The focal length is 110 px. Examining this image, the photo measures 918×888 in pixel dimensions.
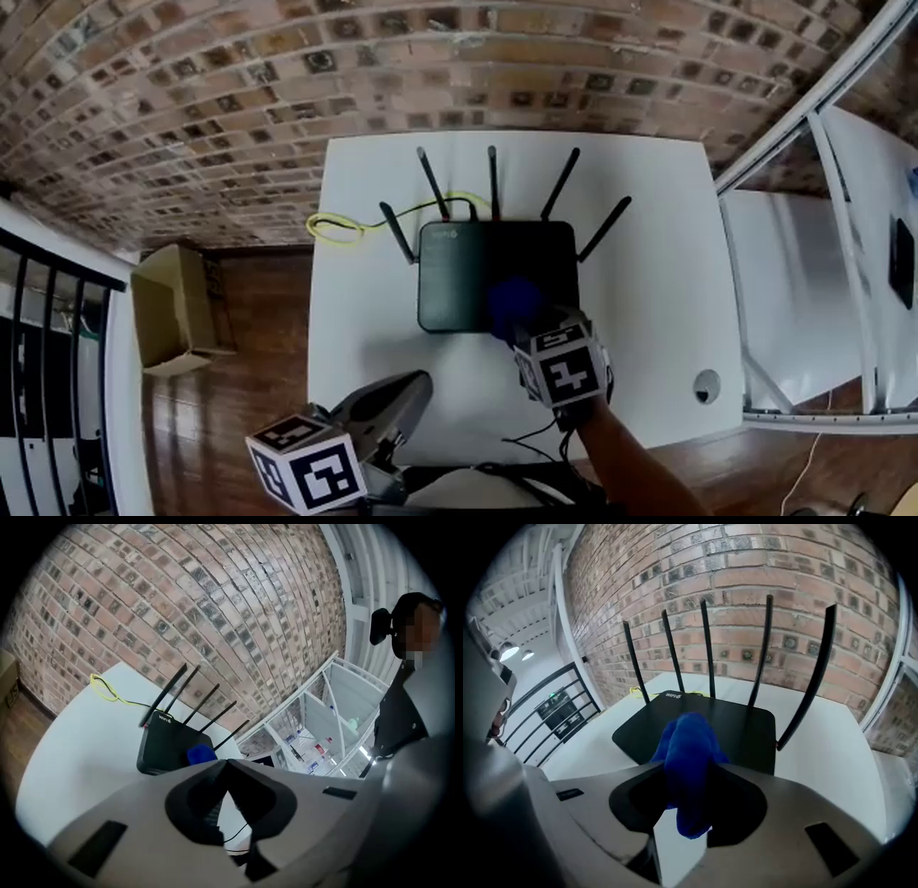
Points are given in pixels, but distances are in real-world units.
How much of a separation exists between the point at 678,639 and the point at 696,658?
0.11 meters

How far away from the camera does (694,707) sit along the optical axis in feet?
0.69

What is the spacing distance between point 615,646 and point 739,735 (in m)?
0.90

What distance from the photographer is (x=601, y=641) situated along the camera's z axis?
0.67 m

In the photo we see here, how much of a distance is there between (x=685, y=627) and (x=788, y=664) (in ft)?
1.24

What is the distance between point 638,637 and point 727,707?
577 millimetres

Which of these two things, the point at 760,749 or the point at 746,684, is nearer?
the point at 760,749

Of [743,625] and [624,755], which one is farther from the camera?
[743,625]

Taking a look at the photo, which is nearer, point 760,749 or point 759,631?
point 760,749

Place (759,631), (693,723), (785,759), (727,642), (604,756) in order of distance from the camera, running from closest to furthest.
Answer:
1. (693,723)
2. (785,759)
3. (604,756)
4. (759,631)
5. (727,642)

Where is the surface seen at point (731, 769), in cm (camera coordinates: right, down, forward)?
(3.1, 4.8, 7.3)

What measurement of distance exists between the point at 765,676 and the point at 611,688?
4.505 feet

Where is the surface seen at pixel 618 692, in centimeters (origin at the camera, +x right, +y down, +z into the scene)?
(-74.2, -14.5, 100.9)

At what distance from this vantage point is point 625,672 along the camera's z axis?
736 mm

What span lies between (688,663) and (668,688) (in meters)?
0.16

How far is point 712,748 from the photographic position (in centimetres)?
10.0

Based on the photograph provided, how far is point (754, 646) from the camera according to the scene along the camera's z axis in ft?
0.95

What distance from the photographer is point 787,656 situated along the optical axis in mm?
253

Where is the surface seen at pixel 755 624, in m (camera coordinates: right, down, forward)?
(0.191, -0.241, 0.250)

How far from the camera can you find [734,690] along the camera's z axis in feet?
1.06

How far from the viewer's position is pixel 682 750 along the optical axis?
83 millimetres

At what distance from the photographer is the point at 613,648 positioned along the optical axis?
643mm

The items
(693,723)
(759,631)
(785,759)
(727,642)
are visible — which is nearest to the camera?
(693,723)
